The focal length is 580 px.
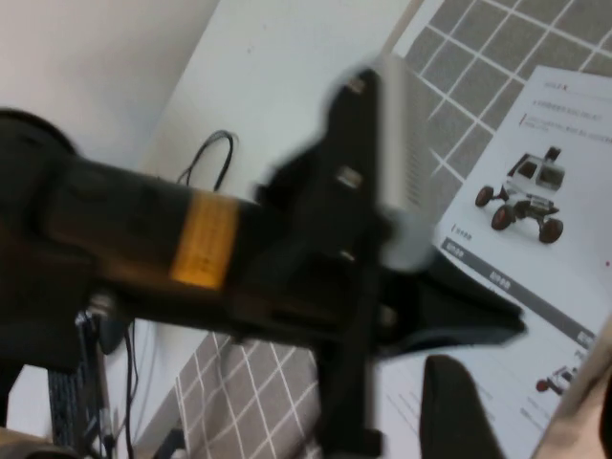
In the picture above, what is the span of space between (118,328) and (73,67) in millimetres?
541

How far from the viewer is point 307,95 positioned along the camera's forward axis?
0.690 meters

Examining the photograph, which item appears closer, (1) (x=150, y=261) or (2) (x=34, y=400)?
(1) (x=150, y=261)

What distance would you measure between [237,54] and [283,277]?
77.0cm

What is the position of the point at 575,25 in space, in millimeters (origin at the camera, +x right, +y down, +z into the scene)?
(186, -149, 400)

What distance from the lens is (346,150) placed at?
20.9 cm

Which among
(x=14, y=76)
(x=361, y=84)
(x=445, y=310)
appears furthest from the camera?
(x=14, y=76)

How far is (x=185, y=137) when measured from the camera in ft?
3.308

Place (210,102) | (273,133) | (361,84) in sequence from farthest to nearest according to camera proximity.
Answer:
(210,102) → (273,133) → (361,84)

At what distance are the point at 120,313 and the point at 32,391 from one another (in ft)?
3.661

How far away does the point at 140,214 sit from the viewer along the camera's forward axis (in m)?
0.216

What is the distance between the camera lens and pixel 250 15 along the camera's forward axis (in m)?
0.931

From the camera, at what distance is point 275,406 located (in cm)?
53.0

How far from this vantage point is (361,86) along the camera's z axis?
20.5cm

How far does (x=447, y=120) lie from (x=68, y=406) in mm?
791

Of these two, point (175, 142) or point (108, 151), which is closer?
point (175, 142)

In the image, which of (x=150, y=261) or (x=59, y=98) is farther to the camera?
(x=59, y=98)

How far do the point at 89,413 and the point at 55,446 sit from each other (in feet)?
1.157

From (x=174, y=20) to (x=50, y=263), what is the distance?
1.015 metres

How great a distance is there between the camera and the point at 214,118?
3.018 ft

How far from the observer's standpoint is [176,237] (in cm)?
21.8

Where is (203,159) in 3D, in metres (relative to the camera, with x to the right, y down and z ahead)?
(-0.157, -0.129, 0.902)

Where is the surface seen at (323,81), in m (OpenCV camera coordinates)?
(0.023, -0.185, 0.670)
